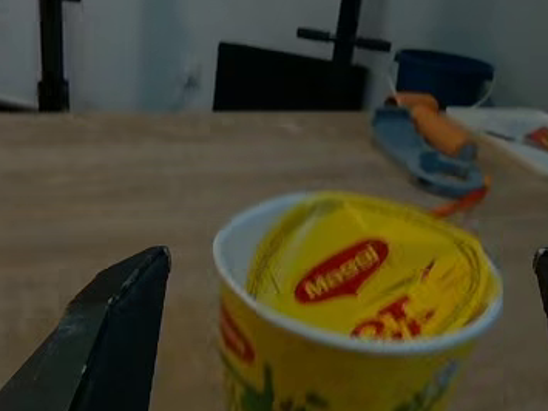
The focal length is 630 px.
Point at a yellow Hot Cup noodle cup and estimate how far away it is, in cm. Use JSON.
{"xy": [334, 402], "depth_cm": 16.8}
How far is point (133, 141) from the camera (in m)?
0.518
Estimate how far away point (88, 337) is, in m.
0.077
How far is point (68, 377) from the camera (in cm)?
7.2
